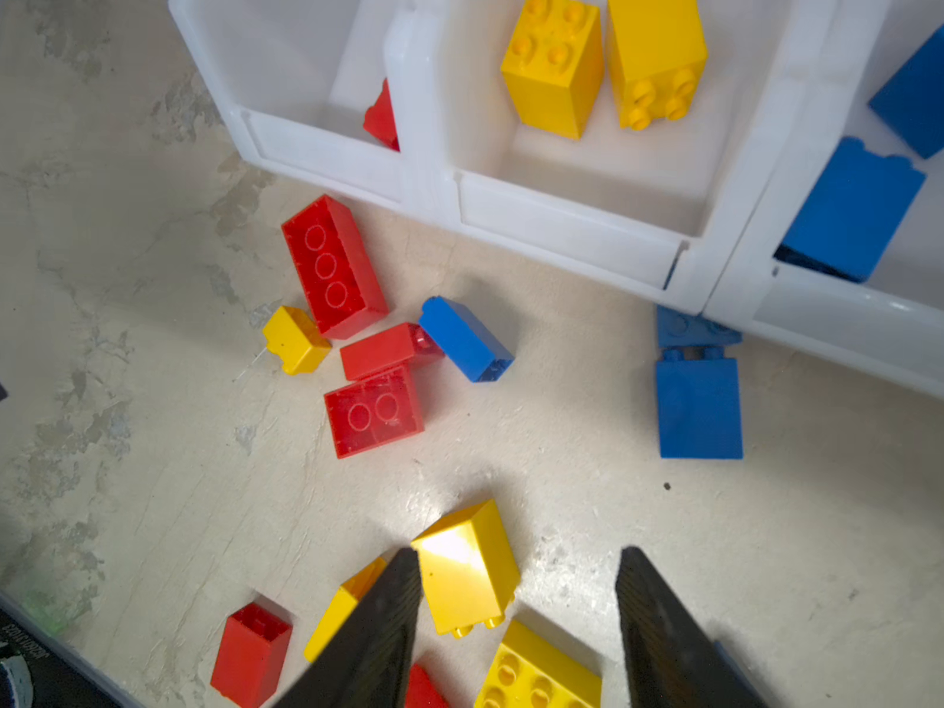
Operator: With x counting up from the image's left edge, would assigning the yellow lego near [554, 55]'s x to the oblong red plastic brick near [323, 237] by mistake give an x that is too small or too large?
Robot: Too large
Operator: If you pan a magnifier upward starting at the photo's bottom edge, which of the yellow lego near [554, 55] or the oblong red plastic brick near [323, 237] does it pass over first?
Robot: The oblong red plastic brick
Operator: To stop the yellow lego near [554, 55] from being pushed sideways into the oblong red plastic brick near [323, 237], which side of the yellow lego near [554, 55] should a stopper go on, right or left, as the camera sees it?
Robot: Left
